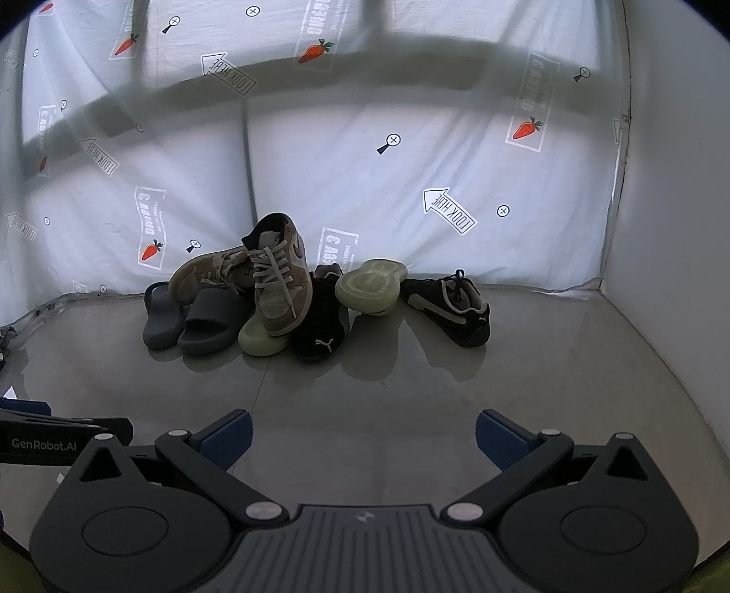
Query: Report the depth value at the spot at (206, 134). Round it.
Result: 23 inches
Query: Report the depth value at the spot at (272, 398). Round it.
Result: 19 inches
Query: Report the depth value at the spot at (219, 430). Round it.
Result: 4 inches
